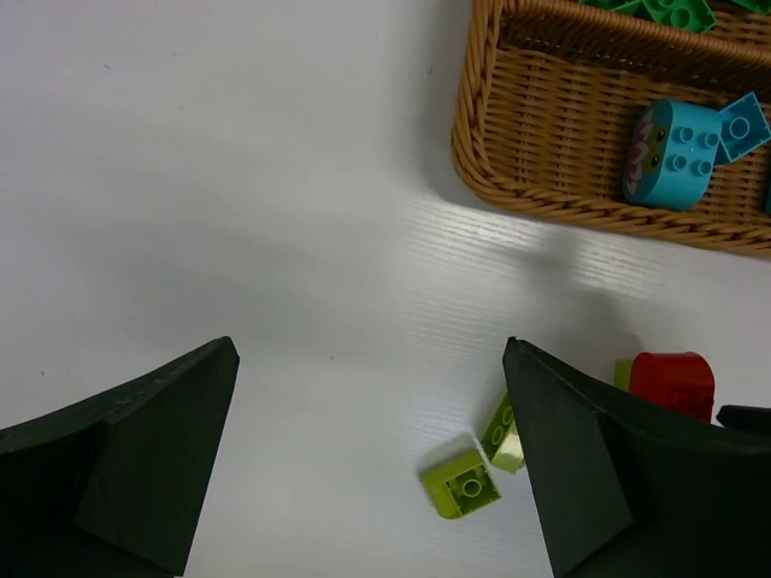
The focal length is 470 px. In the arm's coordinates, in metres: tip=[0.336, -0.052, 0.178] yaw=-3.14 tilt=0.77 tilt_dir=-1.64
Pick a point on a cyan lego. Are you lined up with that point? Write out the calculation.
Cyan lego: pixel (670, 163)
Spot straight below the gripper: (360, 292)
Offset right in the picture ≈ 0.178 m
Offset up in the picture ≈ 0.078 m
Picture right, in the arm's axes = (cos(yaw), sin(yaw)) = (cos(-3.14), sin(-3.14)) = (-1.000, -0.002)
Picture up, in the arm's axes = (-sin(yaw), cos(yaw)) = (0.002, -1.000)
Move = offset right × picture right + offset up × picture up = 0.178 × (-1.000, -0.002) + 0.078 × (0.002, -1.000) = (-0.178, -0.078) m
New position = tip + move = (0.336, -0.052) + (-0.178, -0.078) = (0.158, -0.130) m
Length of the move = √((-0.178)² + (-0.078)²) = 0.194 m
Lined up (within 0.02 m)? 0.194 ≥ 0.02, so no
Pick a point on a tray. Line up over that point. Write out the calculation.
Tray: pixel (560, 72)
Spot straight below the gripper: (360, 292)
Offset right in the picture ≈ 0.128 m
Offset up in the picture ≈ 0.140 m
Picture right, in the arm's axes = (cos(yaw), sin(yaw)) = (cos(-3.14), sin(-3.14)) = (-1.000, -0.002)
Picture up, in the arm's axes = (-sin(yaw), cos(yaw)) = (0.002, -1.000)
Move = offset right × picture right + offset up × picture up = 0.128 × (-1.000, -0.002) + 0.140 × (0.002, -1.000) = (-0.128, -0.140) m
New position = tip + move = (0.336, -0.052) + (-0.128, -0.140) = (0.208, -0.192) m
Length of the move = √((-0.128)² + (-0.140)²) = 0.190 m
Lined up before moving (within 0.02 m)? 0.190 ≥ 0.02, so no
